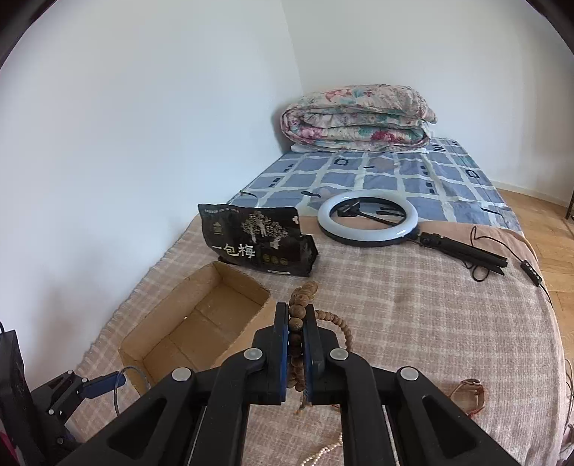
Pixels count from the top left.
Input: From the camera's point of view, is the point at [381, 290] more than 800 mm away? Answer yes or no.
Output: no
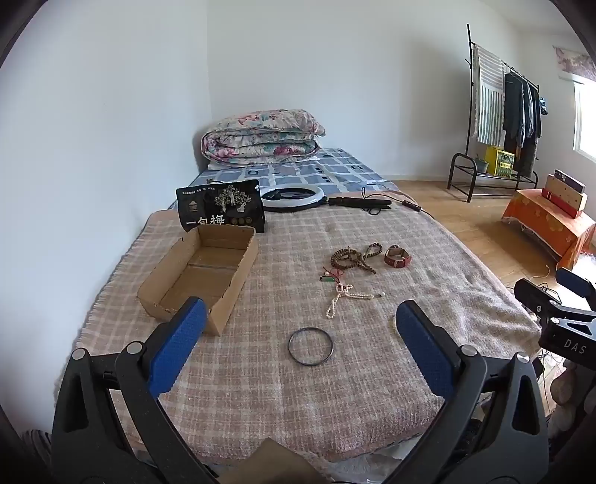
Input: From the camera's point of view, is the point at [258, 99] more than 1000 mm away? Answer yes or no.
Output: yes
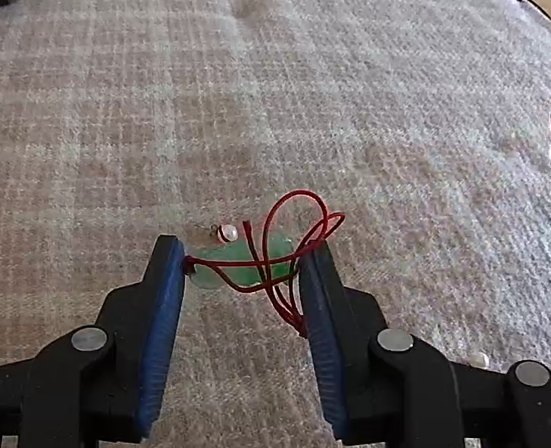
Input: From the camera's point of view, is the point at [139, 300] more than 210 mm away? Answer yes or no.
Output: no
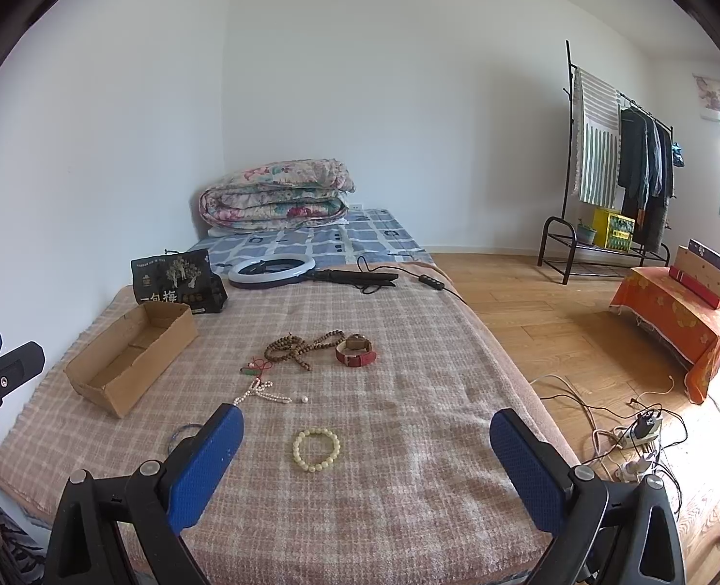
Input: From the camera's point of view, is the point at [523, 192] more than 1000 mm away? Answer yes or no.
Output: yes
